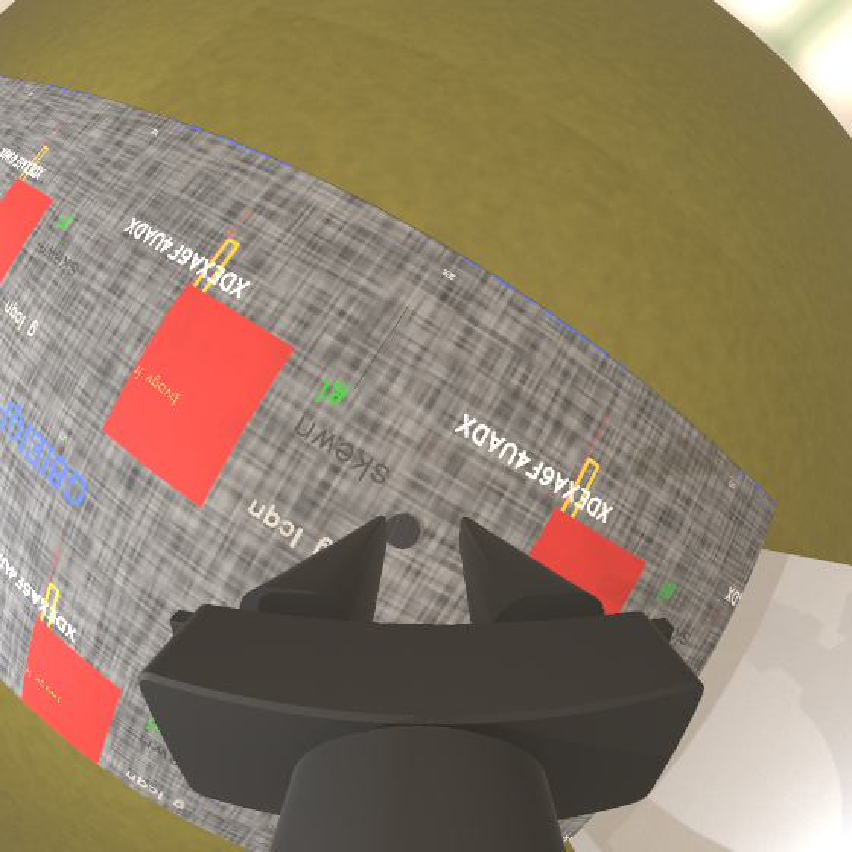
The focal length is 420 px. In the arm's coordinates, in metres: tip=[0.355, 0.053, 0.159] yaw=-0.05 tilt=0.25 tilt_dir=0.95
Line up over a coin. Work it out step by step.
Coin: at (402, 531)
Spot straight below the gripper: (405, 507)
Error right in the image ≈ -0.002 m
Error up in the image ≈ -0.015 m
Image right, in the arm's axes = (cos(yaw), sin(yaw)) = (cos(-0.05), sin(-0.05)) = (0.999, -0.050)
Image up, in the arm's axes = (-sin(yaw), cos(yaw)) = (0.050, 0.999)
Move = error right × image right + error up × image up = -0.002 × (0.999, -0.050) + (-0.015) × (0.050, 0.999) = (-0.003, -0.015) m
Goal = tip + move = (0.355, 0.053) + (-0.003, -0.015) = (0.352, 0.038) m
Length of the move = √((-0.003)² + (-0.015)²) = 0.015 m
Already lined up (within 0.02 m)? 0.015 < 0.02, so yes
